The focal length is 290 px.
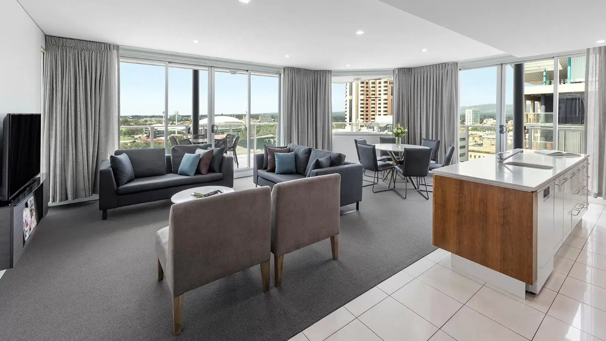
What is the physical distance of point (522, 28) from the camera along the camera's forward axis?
11.0 feet

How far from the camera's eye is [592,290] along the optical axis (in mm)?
2180

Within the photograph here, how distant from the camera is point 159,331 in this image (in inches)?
69.4

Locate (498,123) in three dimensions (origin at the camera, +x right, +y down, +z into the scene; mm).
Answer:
(3994, -966, 6016)

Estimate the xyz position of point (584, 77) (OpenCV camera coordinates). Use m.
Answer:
(4.61, -1.52, 4.82)

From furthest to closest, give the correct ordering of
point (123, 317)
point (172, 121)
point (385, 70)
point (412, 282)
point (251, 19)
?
point (385, 70)
point (172, 121)
point (251, 19)
point (412, 282)
point (123, 317)

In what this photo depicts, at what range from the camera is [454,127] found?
6430mm

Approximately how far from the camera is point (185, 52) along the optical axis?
5.36m

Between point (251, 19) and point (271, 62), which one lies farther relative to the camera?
point (271, 62)

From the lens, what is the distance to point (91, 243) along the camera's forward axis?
120 inches

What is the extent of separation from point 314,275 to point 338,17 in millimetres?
2948

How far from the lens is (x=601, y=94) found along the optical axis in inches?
177

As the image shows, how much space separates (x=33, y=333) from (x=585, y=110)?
7.04 meters

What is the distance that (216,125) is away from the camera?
20.9 feet

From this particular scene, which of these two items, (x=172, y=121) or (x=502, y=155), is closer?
(x=502, y=155)

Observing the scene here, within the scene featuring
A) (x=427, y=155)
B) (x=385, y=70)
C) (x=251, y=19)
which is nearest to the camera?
(x=251, y=19)

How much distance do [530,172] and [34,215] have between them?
4.35m

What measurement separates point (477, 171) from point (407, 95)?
200 inches

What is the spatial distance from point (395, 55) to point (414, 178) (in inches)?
101

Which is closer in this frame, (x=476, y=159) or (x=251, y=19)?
(x=476, y=159)

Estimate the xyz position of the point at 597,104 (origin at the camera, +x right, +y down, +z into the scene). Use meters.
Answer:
(4.54, -1.03, 4.54)

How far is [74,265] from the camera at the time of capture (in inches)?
102

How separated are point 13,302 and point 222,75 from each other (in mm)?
5322
